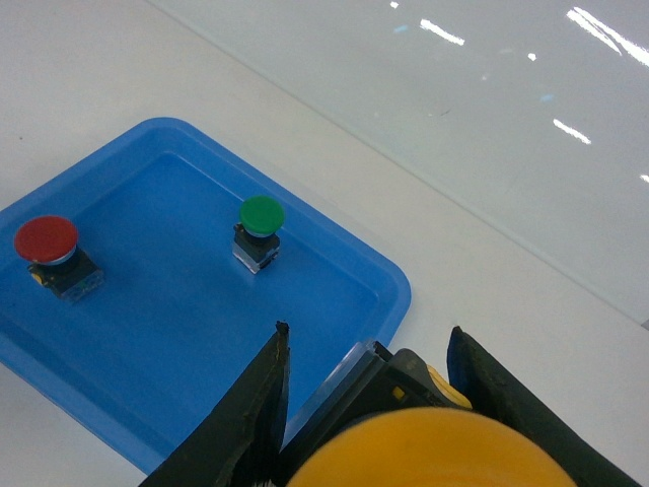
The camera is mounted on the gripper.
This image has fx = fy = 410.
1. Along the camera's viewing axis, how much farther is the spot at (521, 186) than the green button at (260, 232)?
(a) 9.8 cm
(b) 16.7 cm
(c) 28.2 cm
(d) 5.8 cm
(b)
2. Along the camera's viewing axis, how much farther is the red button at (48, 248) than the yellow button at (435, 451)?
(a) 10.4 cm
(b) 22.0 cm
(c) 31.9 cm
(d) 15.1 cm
(b)
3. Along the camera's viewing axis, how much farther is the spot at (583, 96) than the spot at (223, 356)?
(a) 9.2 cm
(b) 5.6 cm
(a)
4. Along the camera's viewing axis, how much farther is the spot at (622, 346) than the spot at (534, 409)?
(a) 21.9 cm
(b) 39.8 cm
(b)
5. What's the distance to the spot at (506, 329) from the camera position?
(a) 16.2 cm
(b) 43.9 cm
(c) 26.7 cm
(b)
